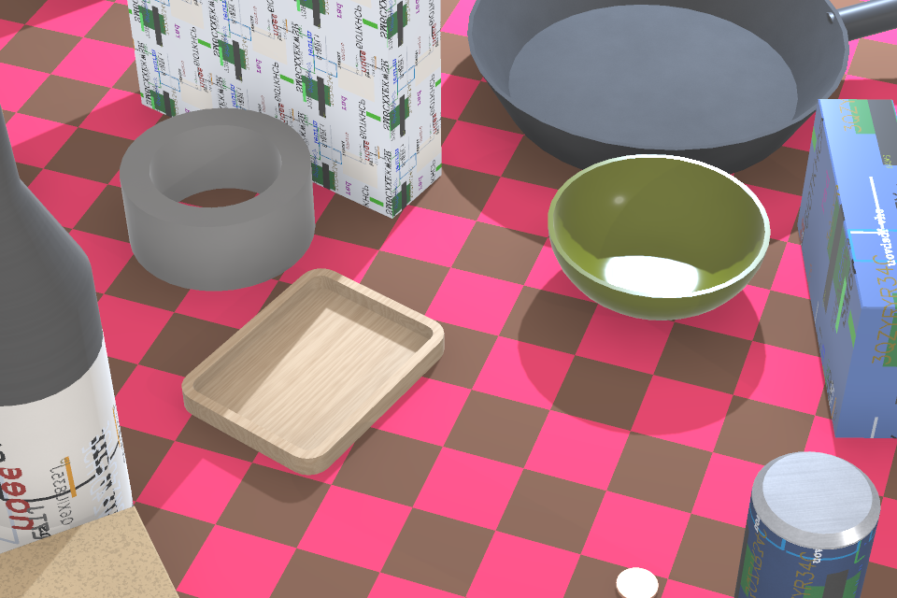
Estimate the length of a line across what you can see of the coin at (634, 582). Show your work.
True size ≈ 2.0 cm
Endpoints: (616, 582), (657, 582)
Apparent size = 657 − 616 = 41 px
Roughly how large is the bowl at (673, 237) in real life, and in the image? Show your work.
True size ≈ 12.2 cm
Endpoints: (549, 237), (769, 237)
Apparent size = 769 − 549 = 220 px
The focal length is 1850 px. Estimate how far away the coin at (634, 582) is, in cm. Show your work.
Depth = focal length × true size / apparent size = 1850 × 2.0 / 41 = 90.2 cm
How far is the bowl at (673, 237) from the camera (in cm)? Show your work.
Depth = focal length × true size / apparent size = 1850 × 12.2 / 220 = 102.6 cm
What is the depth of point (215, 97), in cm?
113.8
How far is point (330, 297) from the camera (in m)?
1.05
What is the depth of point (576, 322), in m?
1.04
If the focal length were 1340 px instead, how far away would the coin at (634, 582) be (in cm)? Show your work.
Depth = focal length × true size / apparent size = 1340 × 2.0 / 41 = 65.4 cm
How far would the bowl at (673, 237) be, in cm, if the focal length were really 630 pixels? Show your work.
Depth = focal length × true size / apparent size = 630 × 12.2 / 220 = 34.9 cm
